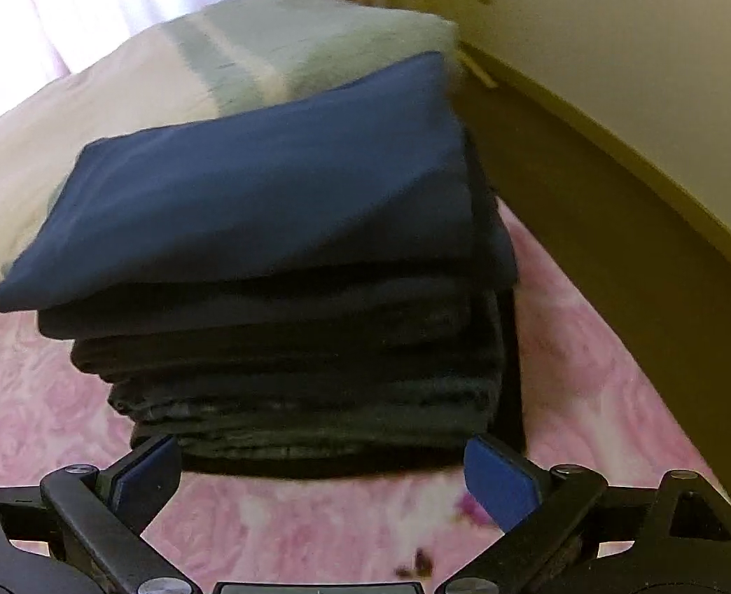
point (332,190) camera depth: 33.5 centimeters
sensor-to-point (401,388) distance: 39.5 centimeters
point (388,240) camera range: 32.7 centimeters
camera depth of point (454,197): 32.3 centimeters
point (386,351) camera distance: 38.4 centimeters
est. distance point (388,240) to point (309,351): 10.9 centimeters
